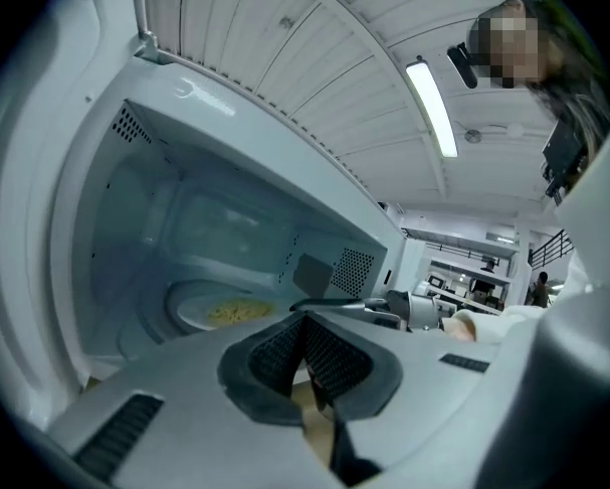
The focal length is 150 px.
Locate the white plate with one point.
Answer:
[190, 307]

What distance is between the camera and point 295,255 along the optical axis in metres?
0.37

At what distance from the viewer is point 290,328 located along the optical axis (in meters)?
0.09

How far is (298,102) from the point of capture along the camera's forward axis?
186.1cm

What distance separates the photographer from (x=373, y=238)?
0.567ft

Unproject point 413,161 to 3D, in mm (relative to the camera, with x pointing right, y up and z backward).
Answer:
(1924, 1460, -2134)

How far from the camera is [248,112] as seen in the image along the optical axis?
7.2 cm

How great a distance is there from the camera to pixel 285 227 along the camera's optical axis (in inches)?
15.43

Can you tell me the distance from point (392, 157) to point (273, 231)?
3.00m

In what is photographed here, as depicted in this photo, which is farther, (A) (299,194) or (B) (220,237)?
(B) (220,237)

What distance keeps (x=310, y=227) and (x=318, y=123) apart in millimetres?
2823

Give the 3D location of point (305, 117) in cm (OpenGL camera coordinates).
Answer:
(-0.3, 223.0, -218.0)

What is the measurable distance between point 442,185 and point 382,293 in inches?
128.43

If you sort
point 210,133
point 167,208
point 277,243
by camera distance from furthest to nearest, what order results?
1. point 277,243
2. point 167,208
3. point 210,133

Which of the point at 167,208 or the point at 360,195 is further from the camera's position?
the point at 167,208

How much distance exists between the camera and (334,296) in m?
0.25

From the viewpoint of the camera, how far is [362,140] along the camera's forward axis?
2255mm

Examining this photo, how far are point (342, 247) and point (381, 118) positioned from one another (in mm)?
2493
